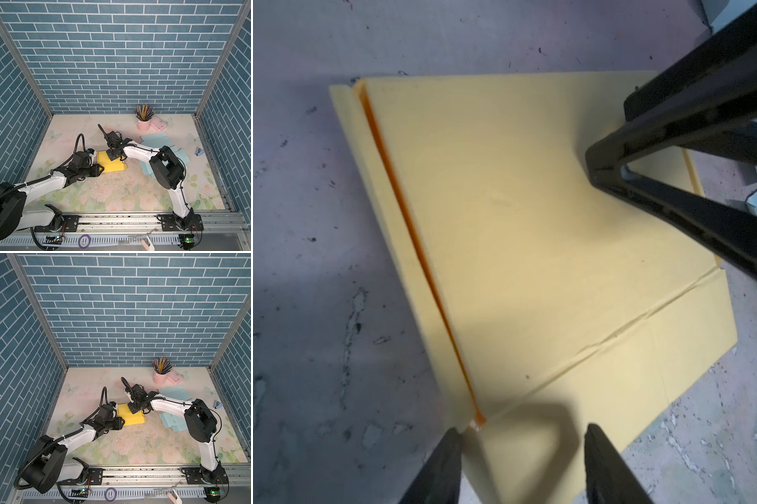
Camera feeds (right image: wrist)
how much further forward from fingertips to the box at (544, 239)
about 3.8cm
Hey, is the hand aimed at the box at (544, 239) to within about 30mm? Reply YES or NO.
NO
